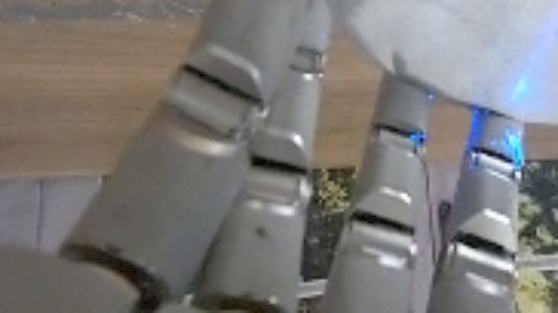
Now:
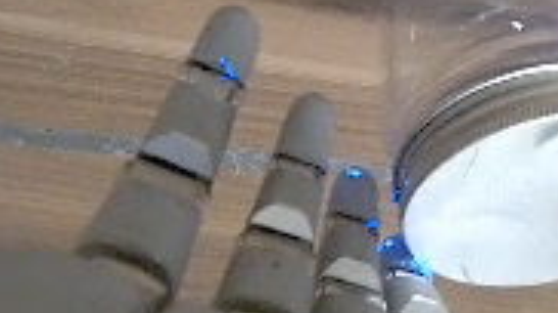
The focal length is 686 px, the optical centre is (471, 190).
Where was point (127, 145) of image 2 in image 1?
[138, 10]
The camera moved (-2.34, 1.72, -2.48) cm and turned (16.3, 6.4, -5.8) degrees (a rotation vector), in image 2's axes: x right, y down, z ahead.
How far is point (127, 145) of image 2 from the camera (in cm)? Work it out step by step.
In image 1: (138, 10)
Lens distortion: small, but non-square pixels can throw off triangulation
Depth ~ 38.3 cm
